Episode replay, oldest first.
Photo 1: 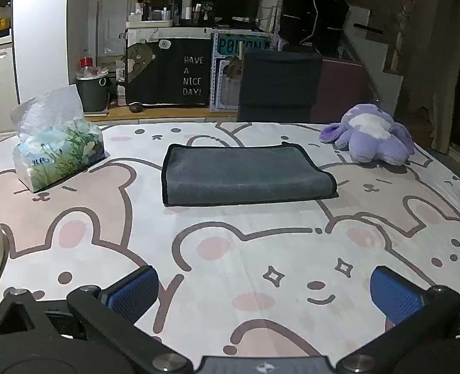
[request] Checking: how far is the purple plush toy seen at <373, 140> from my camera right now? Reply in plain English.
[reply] 65.0 cm.
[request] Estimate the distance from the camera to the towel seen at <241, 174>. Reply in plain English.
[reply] Around 57.3 cm.
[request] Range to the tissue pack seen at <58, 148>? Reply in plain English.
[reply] 51.3 cm from the camera.
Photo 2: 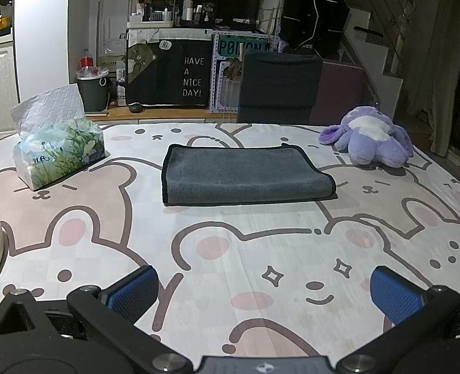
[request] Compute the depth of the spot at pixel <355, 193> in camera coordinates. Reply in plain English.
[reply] That's 58.1 cm.
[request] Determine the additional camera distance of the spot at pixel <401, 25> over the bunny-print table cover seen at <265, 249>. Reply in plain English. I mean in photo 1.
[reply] My estimate is 163.6 cm.
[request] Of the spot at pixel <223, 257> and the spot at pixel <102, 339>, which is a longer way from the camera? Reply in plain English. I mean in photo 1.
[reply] The spot at pixel <223, 257> is more distant.
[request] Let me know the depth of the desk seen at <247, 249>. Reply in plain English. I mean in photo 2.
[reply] 43.5 cm.
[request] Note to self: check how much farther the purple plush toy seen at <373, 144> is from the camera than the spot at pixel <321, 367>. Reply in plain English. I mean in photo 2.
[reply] It's 59.6 cm farther away.
